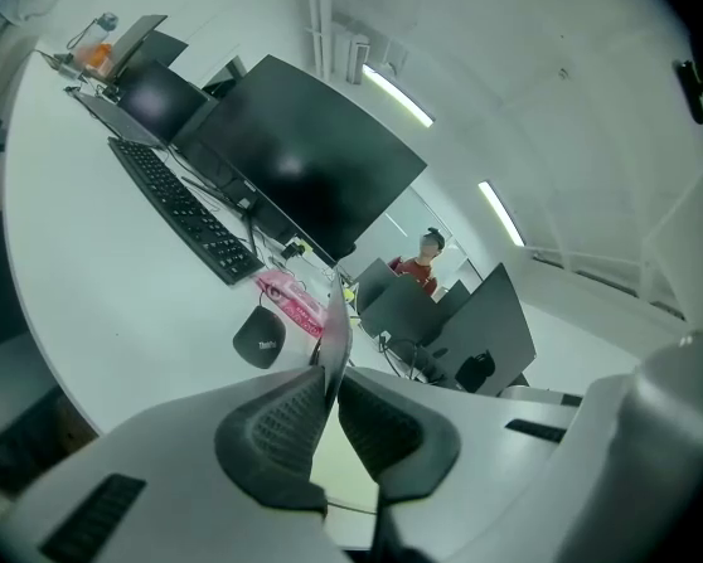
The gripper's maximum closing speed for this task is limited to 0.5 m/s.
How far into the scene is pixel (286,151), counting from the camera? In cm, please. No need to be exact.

43

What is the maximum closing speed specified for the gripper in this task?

The maximum closing speed specified for the gripper is 0.5 m/s.

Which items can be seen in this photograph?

The items in view include monitors, a keyboard, a computer mouse, a pink packet, cables, a bottle, ceiling lights and the jaws of a gripper.

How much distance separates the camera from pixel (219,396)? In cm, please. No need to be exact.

6

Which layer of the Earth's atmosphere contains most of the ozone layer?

The stratosphere

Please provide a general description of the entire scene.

The photograph shows a tilted, wide-angle view of a bright office with white desks, several screens and computer accessories. The jaws of a gripper extend into the foreground and appear to hold a thin object. A person is visible in the background beyond the desks.

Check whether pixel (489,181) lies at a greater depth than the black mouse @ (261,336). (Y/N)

Y.

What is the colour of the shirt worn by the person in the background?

The person's shirt is red.

